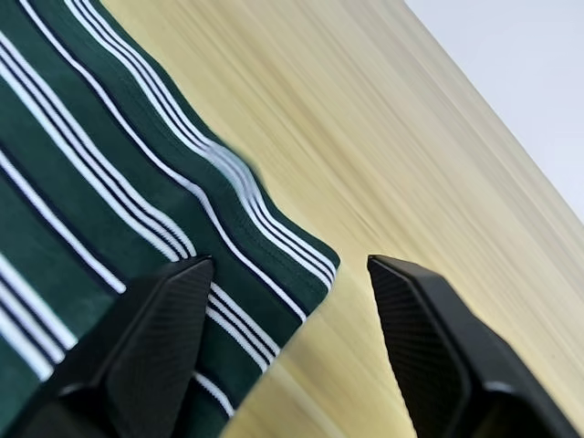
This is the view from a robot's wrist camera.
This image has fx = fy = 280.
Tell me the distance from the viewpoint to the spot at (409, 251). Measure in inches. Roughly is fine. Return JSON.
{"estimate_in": 7}
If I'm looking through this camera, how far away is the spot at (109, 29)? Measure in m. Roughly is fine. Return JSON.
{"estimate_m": 0.12}
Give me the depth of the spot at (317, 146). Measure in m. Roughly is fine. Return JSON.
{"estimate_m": 0.16}
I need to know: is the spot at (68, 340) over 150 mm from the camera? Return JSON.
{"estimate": false}
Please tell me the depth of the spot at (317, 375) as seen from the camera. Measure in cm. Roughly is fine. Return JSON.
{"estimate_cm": 10}
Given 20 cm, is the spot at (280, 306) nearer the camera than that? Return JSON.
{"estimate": true}
